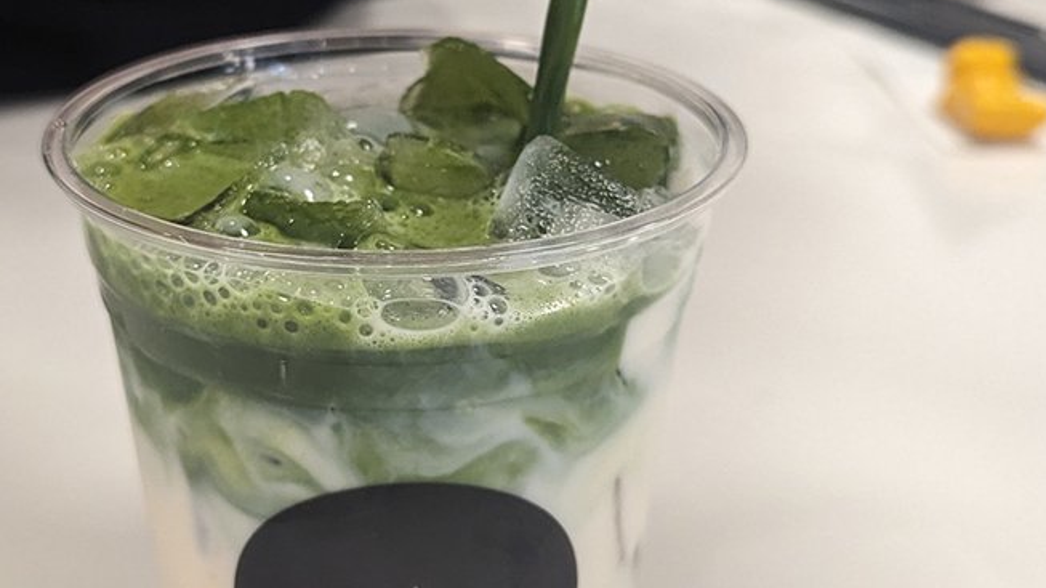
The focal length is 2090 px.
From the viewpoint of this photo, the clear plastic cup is eleven inches away.
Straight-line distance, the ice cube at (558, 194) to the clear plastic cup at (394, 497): two inches.
